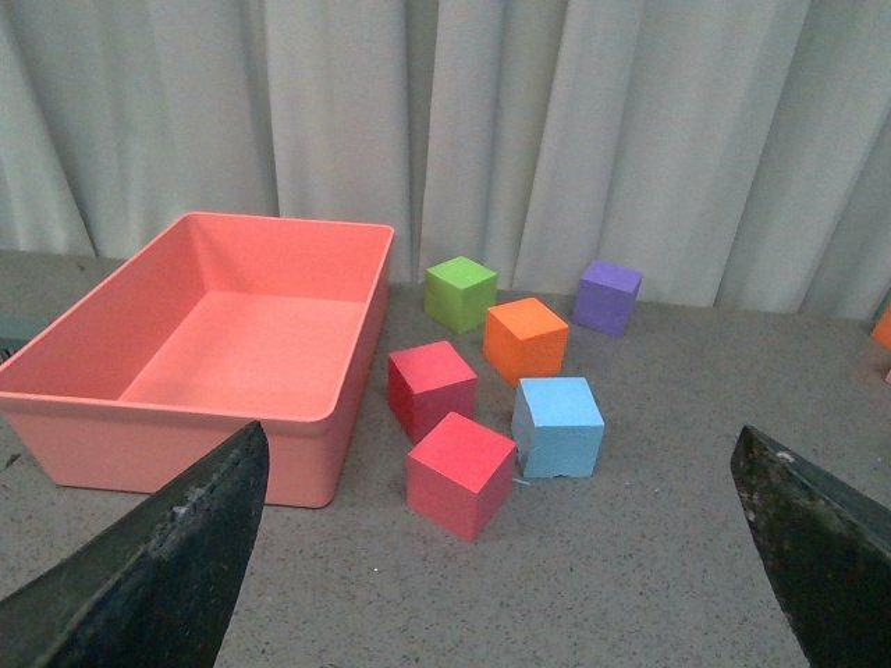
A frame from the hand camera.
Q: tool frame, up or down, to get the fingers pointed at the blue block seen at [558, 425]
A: It's down in the gripper's frame.
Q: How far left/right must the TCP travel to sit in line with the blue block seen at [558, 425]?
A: Maybe 7.9 centimeters to the right.
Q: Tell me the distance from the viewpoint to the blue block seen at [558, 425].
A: It's 43.2 centimeters away.
